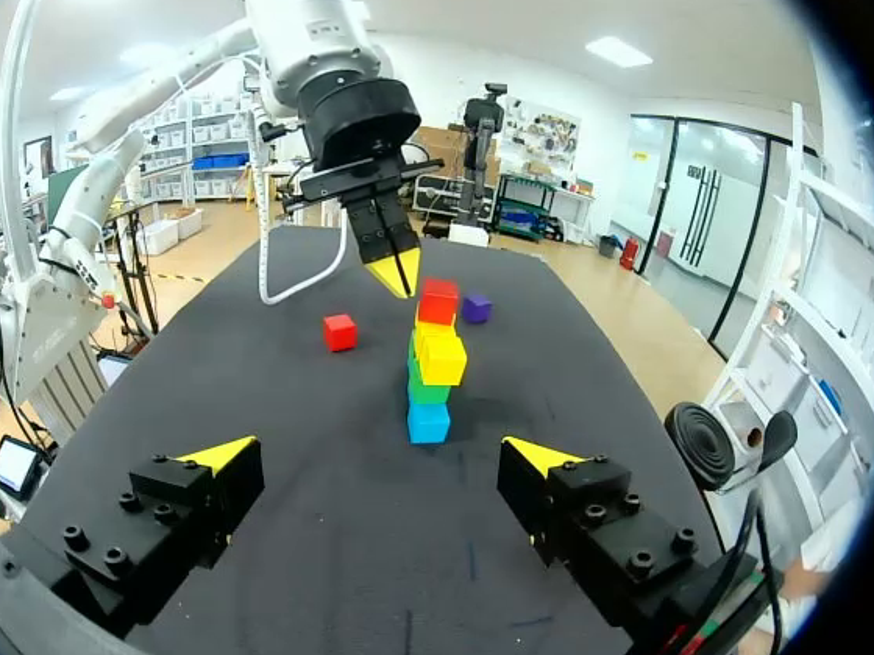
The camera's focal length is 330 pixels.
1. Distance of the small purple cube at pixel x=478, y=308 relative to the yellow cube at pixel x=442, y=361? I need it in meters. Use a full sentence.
The estimated distance from the small purple cube at pixel x=478, y=308 to the yellow cube at pixel x=442, y=361 is 0.230 meters.
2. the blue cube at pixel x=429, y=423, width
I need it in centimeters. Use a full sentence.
The blue cube at pixel x=429, y=423 is approximately 3.5 centimeters in width.
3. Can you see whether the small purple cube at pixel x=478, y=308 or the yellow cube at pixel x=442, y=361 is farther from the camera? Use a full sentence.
Of the pair the small purple cube at pixel x=478, y=308 and the yellow cube at pixel x=442, y=361, the one farther out is the small purple cube.
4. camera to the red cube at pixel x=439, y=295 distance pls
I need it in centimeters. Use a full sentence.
The distance from the camera to the red cube at pixel x=439, y=295 is 27.3 centimeters.
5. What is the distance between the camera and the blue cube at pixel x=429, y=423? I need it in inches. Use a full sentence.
The range from the camera to the blue cube at pixel x=429, y=423 is 10.7 inches.
